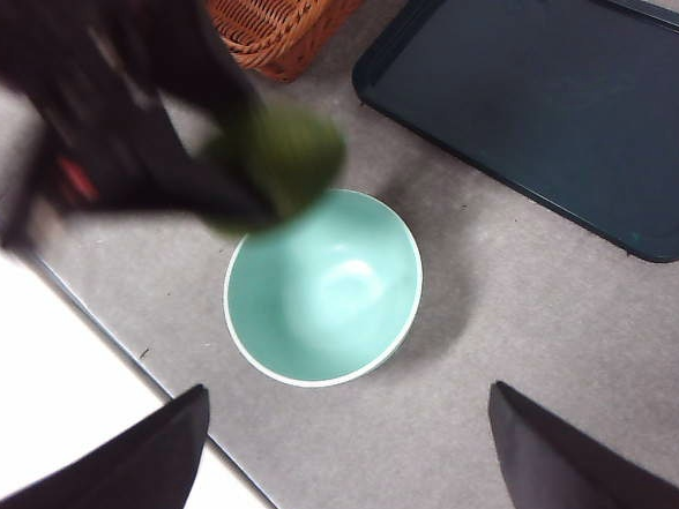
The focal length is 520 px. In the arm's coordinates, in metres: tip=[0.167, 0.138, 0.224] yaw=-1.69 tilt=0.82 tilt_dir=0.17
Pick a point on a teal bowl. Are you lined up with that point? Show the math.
Teal bowl: at (322, 289)
Going straight down, the gripper lands at: (446, 460)
Gap right in the image ≈ -0.074 m
Gap up in the image ≈ 0.108 m
Image right, in the arm's axes = (cos(yaw), sin(yaw)) = (cos(-1.69), sin(-1.69)) = (-0.119, -0.993)
Image up, in the arm's axes = (-sin(yaw), cos(yaw)) = (0.993, -0.119)
Move = gap right × image right + gap up × image up = -0.074 × (-0.119, -0.993) + 0.108 × (0.993, -0.119) = (0.116, 0.061) m
Goal = tip + move = (0.167, 0.138) + (0.116, 0.061) = (0.283, 0.199) m
Length of the move = √(0.116² + 0.061²) = 0.131 m
Lined up (within 0.02 m)? 0.131 ≥ 0.02, so no
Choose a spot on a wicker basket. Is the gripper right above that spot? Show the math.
Wicker basket: at (274, 37)
Going straight down, the gripper lands at: (446, 460)
Gap right in the image ≈ -0.093 m
Gap up in the image ≈ 0.270 m
Image right, in the arm's axes = (cos(yaw), sin(yaw)) = (cos(-1.69), sin(-1.69)) = (-0.119, -0.993)
Image up, in the arm's axes = (-sin(yaw), cos(yaw)) = (0.993, -0.119)
Move = gap right × image right + gap up × image up = -0.093 × (-0.119, -0.993) + 0.270 × (0.993, -0.119) = (0.279, 0.060) m
Goal = tip + move = (0.167, 0.138) + (0.279, 0.060) = (0.446, 0.198) m
Length of the move = √(0.279² + 0.060²) = 0.285 m
Lined up (within 0.02 m)? 0.285 ≥ 0.02, so no
